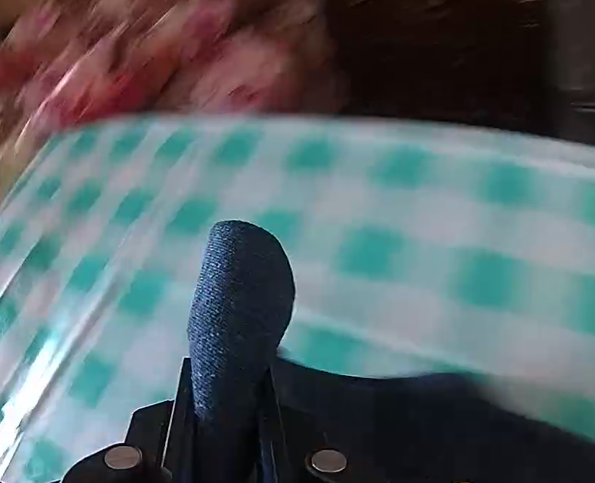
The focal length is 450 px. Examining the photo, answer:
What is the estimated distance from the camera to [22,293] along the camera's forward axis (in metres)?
0.535

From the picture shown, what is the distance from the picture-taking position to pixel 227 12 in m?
1.030

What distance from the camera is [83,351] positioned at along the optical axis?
1.465 ft

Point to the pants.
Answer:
[242,292]

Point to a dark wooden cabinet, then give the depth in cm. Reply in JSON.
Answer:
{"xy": [433, 22], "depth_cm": 92.8}

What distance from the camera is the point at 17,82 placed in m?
1.092

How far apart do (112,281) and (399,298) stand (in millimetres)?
328

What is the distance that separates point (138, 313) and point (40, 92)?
0.758 meters

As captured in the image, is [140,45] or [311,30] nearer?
[140,45]

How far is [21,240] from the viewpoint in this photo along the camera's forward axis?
60.2 centimetres

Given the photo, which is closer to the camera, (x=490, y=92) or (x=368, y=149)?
(x=368, y=149)

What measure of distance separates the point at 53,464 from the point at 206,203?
349mm

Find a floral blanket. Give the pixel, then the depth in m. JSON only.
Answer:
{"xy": [150, 44], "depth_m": 0.928}

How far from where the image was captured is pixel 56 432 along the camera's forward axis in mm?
392

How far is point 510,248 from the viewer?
378mm

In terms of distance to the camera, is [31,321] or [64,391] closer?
[64,391]

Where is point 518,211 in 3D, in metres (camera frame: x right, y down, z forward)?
(0.217, -0.030, 0.397)

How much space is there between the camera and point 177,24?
96.0cm

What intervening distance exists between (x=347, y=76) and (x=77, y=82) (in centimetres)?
68.7

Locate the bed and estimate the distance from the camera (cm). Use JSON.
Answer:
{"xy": [477, 247], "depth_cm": 39.0}

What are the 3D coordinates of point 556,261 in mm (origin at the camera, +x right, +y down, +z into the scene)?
(237, 14, 357)
